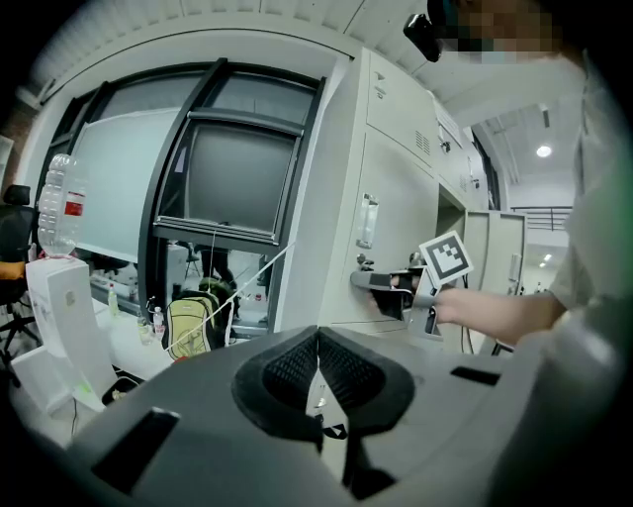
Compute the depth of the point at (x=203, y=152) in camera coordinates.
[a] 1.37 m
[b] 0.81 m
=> b
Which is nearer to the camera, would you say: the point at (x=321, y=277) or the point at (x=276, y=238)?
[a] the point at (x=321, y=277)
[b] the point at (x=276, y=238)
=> a
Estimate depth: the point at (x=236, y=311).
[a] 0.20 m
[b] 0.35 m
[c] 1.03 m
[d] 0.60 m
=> c
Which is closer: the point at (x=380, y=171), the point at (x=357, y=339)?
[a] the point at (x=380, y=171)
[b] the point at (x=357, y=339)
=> b
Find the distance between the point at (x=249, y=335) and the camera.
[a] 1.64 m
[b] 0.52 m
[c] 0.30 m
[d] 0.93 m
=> d
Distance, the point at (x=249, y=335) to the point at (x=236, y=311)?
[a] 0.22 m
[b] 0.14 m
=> a
